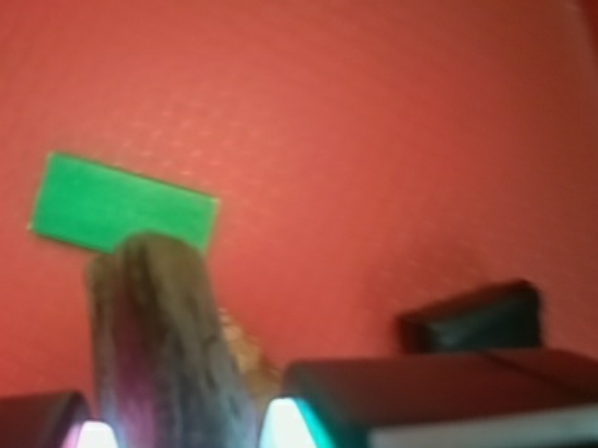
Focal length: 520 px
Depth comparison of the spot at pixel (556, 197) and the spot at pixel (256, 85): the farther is the spot at pixel (556, 197).
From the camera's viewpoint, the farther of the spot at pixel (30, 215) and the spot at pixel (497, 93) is the spot at pixel (497, 93).
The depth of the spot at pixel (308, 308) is 8.0 inches.
